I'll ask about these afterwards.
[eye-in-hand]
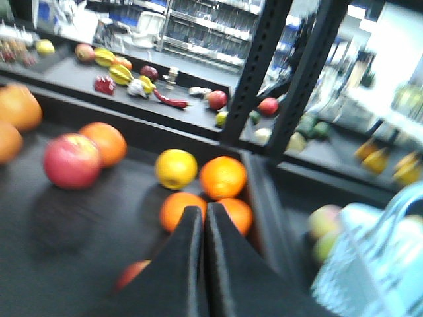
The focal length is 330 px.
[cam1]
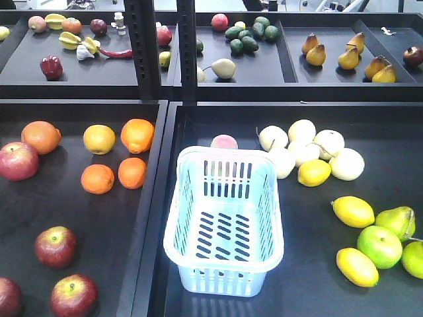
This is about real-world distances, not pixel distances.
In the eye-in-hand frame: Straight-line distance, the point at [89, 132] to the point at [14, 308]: 35.6 cm.
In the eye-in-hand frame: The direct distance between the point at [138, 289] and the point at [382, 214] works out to 41.2 cm.
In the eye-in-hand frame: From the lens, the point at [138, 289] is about 6.8 cm away.
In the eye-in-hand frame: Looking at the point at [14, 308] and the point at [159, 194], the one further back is the point at [159, 194].
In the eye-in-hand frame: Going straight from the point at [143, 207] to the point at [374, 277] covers 38.5 cm.
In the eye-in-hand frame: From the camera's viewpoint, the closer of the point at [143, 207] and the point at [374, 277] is the point at [374, 277].
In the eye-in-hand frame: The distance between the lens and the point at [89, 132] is 65.1 cm.
